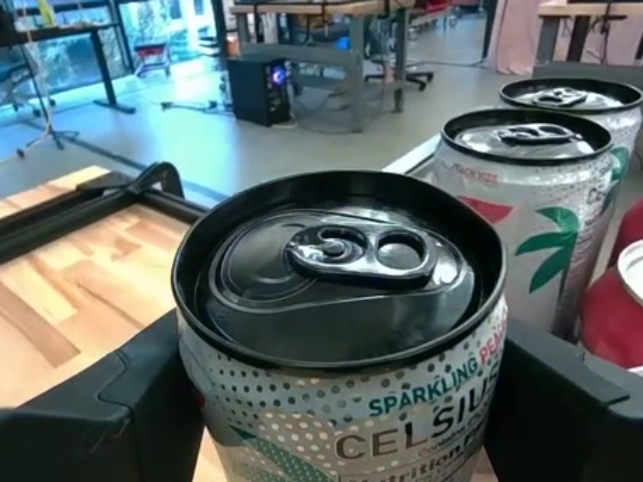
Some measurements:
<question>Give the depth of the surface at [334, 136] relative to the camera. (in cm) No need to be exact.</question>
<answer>~306 centimeters</answer>
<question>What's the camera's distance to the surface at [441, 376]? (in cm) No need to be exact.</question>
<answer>~7 centimeters</answer>
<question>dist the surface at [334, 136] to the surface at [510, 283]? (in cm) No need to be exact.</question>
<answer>~299 centimeters</answer>
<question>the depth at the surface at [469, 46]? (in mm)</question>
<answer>~4732 millimeters</answer>
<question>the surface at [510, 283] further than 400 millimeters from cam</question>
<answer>No</answer>
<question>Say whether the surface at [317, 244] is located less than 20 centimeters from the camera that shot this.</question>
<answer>Yes</answer>
